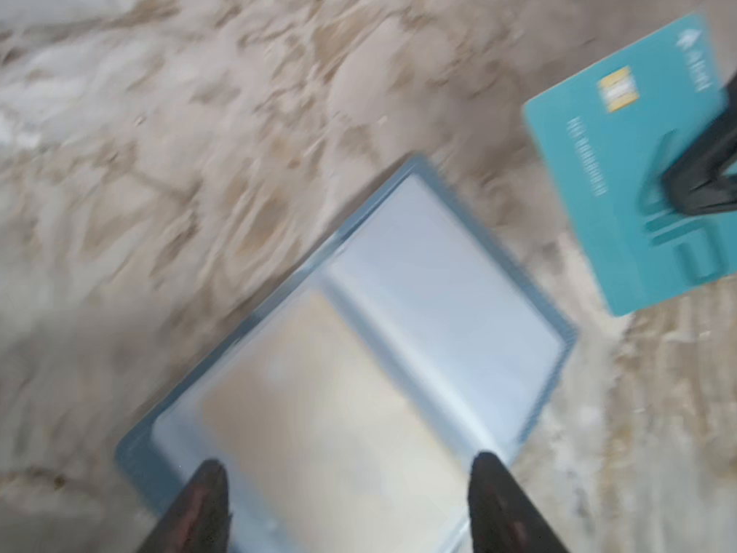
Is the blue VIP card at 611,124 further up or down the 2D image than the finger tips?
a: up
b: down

a

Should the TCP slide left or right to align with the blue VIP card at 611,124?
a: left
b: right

b

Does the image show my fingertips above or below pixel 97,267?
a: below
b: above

a

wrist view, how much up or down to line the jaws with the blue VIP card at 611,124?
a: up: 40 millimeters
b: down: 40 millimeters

a

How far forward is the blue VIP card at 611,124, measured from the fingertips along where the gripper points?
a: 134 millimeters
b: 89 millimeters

b

